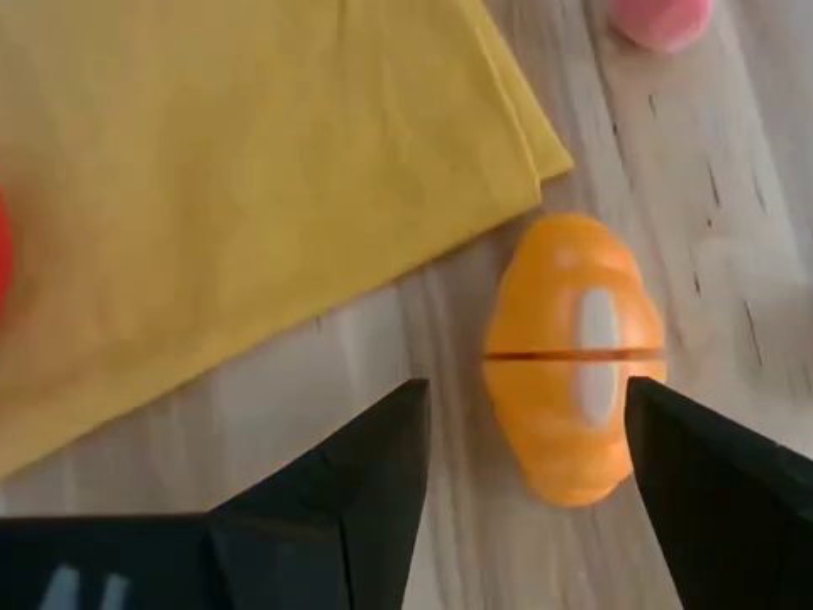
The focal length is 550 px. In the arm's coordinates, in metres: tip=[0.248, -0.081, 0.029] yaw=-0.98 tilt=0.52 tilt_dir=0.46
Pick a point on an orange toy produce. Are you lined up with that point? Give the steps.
Orange toy produce: at (576, 332)
Spot straight below the gripper: (526, 398)
Offset right in the image ≈ 0.010 m
Offset up in the image ≈ 0.015 m
Image right, in the arm's axes = (cos(yaw), sin(yaw)) = (cos(-0.98), sin(-0.98)) = (0.557, -0.830)
Image up, in the arm's axes = (-sin(yaw), cos(yaw)) = (0.830, 0.557)
Move = offset right × image right + offset up × image up = 0.010 × (0.557, -0.830) + 0.015 × (0.830, 0.557) = (0.018, 0.000) m
Goal = tip + move = (0.248, -0.081) + (0.018, 0.000) = (0.266, -0.081) m
Distance to move = √(0.018² + 0.000²) = 0.018 m
Lined up (within 0.02 m)? 0.018 < 0.02, so yes
